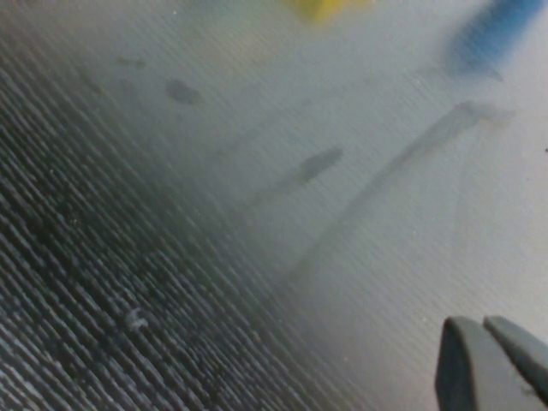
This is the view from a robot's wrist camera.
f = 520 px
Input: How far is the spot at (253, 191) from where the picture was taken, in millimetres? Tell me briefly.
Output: Seen from the camera, the spot at (253, 191) lies at a depth of 234 millimetres.
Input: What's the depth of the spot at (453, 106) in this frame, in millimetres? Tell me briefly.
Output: The spot at (453, 106) sits 304 millimetres from the camera.
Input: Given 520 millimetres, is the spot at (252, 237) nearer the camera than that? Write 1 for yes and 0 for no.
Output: 1
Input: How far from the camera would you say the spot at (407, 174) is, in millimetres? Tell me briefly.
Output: The spot at (407, 174) is at a depth of 277 millimetres.
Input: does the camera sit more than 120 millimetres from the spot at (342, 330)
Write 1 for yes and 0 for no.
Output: 1
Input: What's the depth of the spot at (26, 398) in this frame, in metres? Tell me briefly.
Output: Relative to the camera, the spot at (26, 398) sits at a depth of 0.178 metres.
